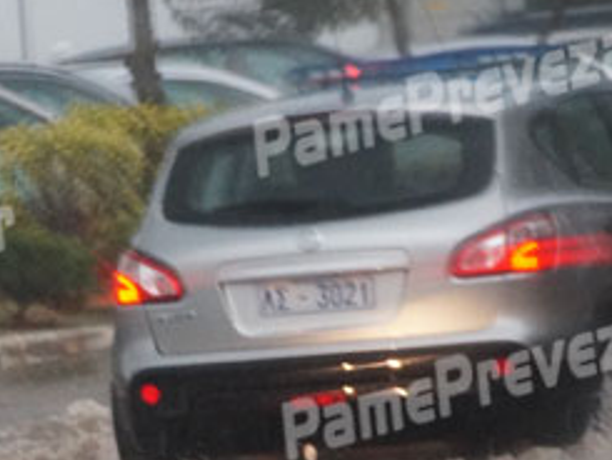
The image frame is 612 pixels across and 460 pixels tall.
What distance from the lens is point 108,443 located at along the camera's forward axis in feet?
42.7

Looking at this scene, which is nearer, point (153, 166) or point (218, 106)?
point (153, 166)

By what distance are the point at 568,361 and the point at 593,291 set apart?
1.02 ft

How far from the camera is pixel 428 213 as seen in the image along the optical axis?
34.9ft

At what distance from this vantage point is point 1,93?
1003 inches

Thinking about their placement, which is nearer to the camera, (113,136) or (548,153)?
(548,153)

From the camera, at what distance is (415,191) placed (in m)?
10.8

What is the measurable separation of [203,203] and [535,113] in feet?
3.85

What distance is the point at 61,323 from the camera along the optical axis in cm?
2051

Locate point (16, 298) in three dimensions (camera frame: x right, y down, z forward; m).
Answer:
(-1.84, 0.44, 20.59)

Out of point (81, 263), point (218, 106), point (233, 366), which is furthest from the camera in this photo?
point (218, 106)

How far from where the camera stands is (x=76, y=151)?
875 inches

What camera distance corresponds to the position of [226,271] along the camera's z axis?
35.3 ft

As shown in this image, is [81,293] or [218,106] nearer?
[81,293]

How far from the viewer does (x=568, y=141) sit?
11.3m

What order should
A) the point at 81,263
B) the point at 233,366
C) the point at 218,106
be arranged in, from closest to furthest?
the point at 233,366
the point at 81,263
the point at 218,106

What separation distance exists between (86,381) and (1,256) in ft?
10.3

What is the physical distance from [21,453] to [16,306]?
8.00 m

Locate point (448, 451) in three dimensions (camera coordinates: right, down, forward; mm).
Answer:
(461, 716, 10504)

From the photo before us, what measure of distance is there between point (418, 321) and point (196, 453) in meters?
0.95

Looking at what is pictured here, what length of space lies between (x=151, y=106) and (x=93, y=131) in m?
1.98

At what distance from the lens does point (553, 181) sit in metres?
10.9

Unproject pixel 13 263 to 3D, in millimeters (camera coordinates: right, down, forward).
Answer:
(-1836, 211, 20344)
